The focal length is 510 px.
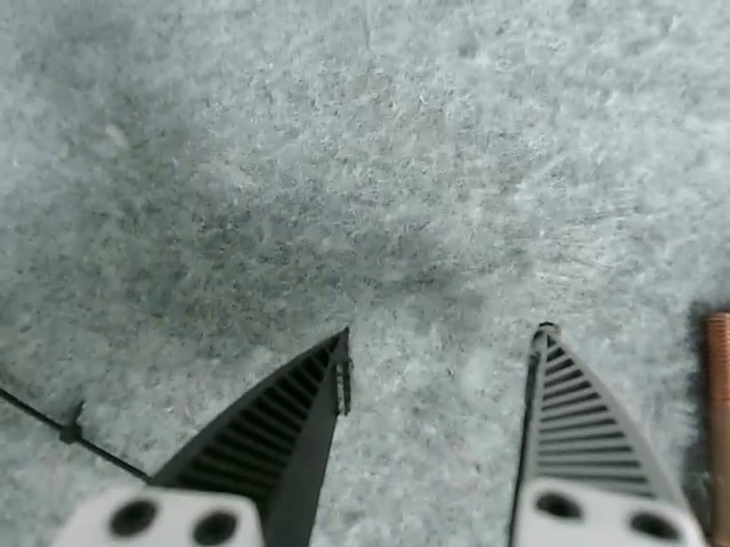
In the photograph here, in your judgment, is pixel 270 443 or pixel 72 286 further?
pixel 72 286

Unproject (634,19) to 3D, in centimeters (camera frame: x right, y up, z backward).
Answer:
(9.5, 8.9, -18.1)

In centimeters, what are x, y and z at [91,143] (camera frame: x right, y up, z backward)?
(-9.1, 4.3, -17.3)

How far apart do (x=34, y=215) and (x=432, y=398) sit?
0.141 metres

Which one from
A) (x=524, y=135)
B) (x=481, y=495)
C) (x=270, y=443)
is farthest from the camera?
(x=524, y=135)

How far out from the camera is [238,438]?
95 mm

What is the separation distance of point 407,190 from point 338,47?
57 mm

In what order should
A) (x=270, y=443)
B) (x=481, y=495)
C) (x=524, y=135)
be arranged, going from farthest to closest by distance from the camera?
(x=524, y=135) → (x=481, y=495) → (x=270, y=443)

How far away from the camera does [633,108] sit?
0.575 feet

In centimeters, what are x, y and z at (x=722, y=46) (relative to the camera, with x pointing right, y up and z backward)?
(12.6, 8.0, -18.0)

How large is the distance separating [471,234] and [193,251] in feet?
0.296

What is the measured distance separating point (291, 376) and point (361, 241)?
0.063 m

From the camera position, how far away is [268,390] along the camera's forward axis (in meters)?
0.109

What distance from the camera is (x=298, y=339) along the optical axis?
0.161 metres

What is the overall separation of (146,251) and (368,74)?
0.095 meters

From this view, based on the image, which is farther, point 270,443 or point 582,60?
point 582,60

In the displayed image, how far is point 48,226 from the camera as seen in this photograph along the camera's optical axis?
0.551 ft

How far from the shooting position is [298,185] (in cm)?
17.0

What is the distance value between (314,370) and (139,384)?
7.1 centimetres

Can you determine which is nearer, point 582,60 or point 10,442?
point 10,442

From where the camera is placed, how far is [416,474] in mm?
154

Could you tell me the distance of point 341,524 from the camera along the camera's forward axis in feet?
0.498

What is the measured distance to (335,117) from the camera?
17.4cm
